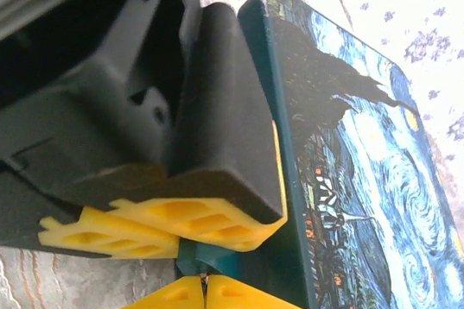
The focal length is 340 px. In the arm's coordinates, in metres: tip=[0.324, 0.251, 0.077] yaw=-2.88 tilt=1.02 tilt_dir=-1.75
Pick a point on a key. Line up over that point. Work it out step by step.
Key: pixel (206, 277)
Where the gripper would land: (120, 304)
Error right in the picture ≈ -0.003 m
Error up in the picture ≈ 0.003 m
Picture right, in the arm's axes = (cos(yaw), sin(yaw)) = (cos(-2.88), sin(-2.88)) = (-0.966, -0.259)
Picture up, in the arm's axes = (-sin(yaw), cos(yaw)) = (0.259, -0.966)
Move = error right × picture right + error up × picture up = -0.003 × (-0.966, -0.259) + 0.003 × (0.259, -0.966) = (0.004, -0.002) m
Goal = tip + move = (0.324, 0.251) + (0.004, -0.002) = (0.328, 0.249) m
Distance to move = √(0.004² + (-0.002)²) = 0.004 m
Lined up before the move (within 0.02 m)? 0.004 < 0.02, so yes
